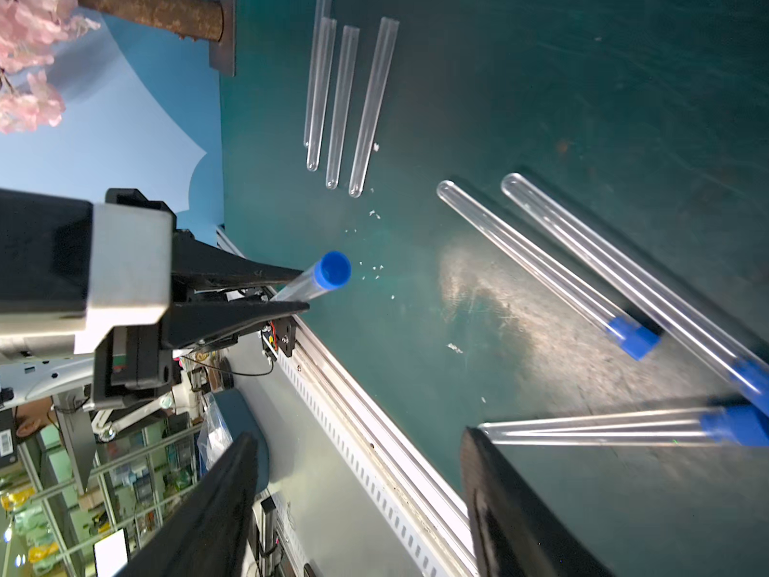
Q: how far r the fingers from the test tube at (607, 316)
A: approx. 175 mm
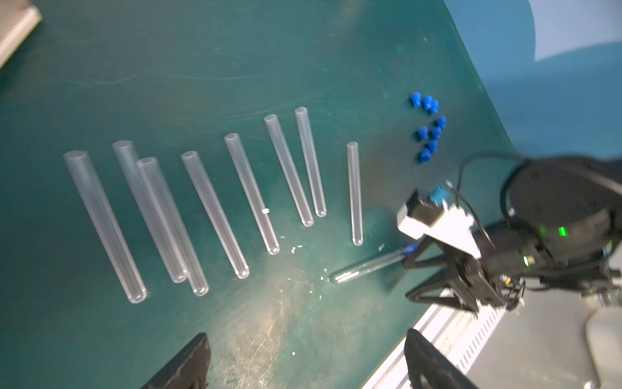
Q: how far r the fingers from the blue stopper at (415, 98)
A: approx. 445 mm
